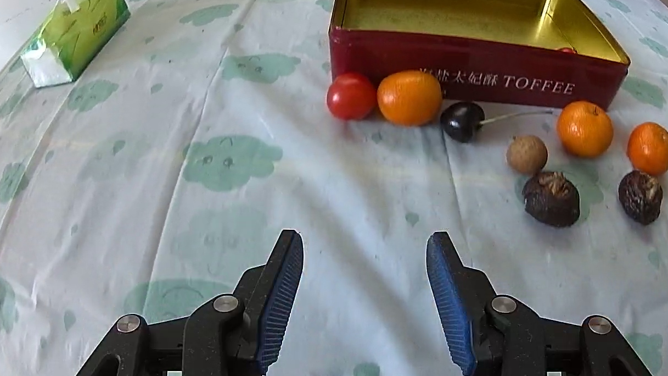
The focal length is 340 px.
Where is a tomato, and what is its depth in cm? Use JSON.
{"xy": [352, 95], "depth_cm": 20.3}
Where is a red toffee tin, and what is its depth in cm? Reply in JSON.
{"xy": [477, 76], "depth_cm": 21.5}
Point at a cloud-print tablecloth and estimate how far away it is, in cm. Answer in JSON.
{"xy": [142, 164], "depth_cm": 19.3}
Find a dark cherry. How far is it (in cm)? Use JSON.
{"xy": [463, 120], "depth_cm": 19.5}
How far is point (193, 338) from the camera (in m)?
0.060
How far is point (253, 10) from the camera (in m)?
0.321
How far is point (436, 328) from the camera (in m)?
0.137
